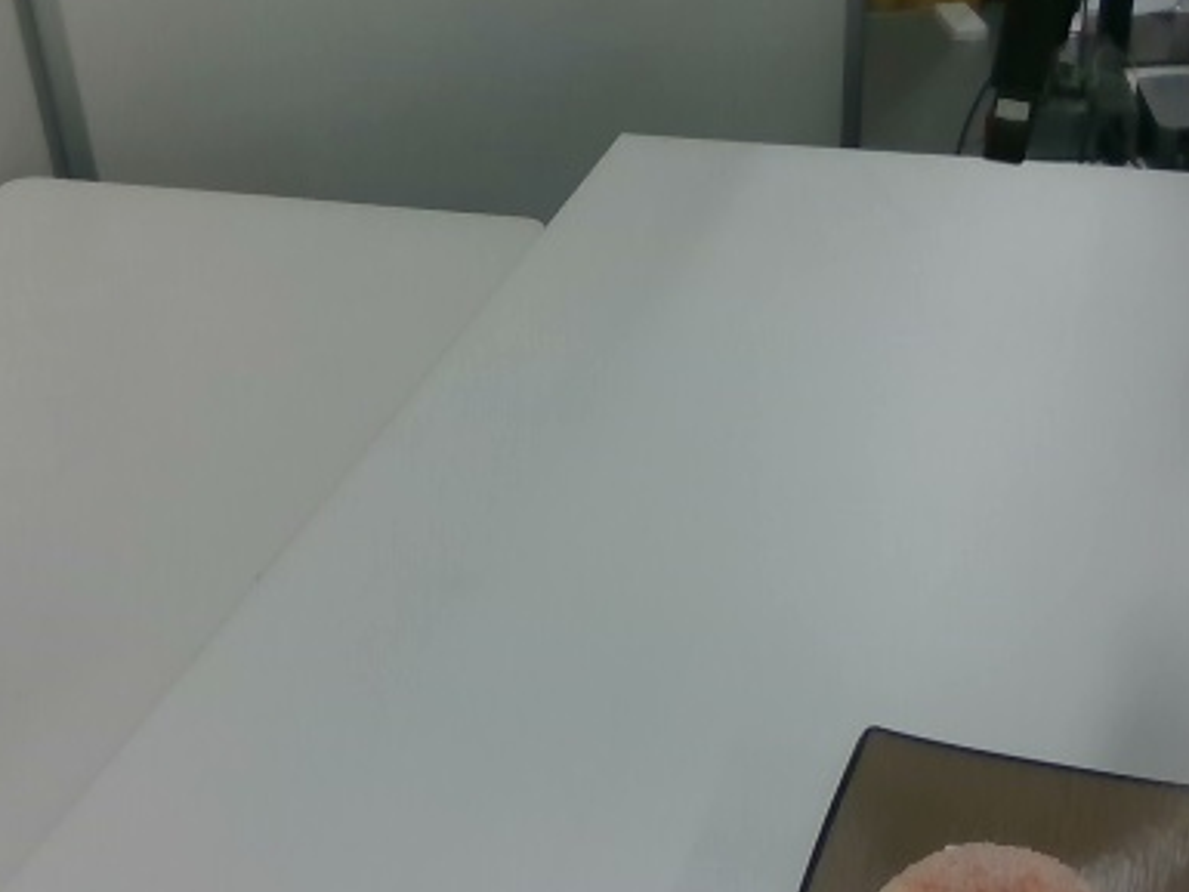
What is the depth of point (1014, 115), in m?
0.978
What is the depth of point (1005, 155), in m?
0.991
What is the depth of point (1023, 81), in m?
0.950
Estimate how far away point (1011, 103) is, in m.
0.973
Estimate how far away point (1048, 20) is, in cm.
93.0
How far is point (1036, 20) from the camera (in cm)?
93.5
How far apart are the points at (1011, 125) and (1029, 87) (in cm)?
3.2
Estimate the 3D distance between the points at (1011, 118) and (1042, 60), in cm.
4.4
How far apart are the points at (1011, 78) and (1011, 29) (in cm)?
2.5
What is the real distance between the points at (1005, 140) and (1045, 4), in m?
0.079
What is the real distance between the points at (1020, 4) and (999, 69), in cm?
3.3
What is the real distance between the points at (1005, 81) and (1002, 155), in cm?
5.0
